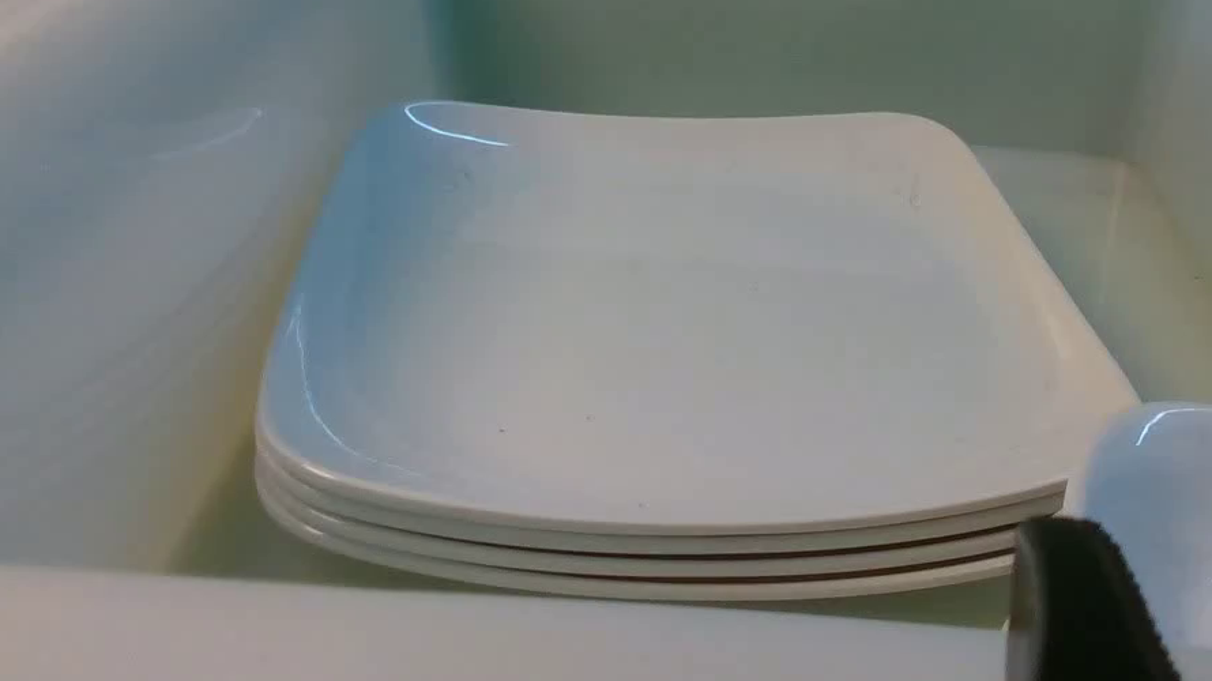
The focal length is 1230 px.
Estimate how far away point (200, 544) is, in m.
0.333
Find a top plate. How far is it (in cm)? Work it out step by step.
Location: (652, 323)
Opposite edges: (286, 311), (1091, 333)
Size in the image = √((1091 - 286)² + (333 - 311)²) = 805 px
True size ≈ 23.2 cm
Distance from the camera = focal length · true size / size in the image = 1230 · 23.2 / 805 = 35.4 cm
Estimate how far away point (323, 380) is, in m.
0.326
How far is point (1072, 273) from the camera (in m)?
0.503
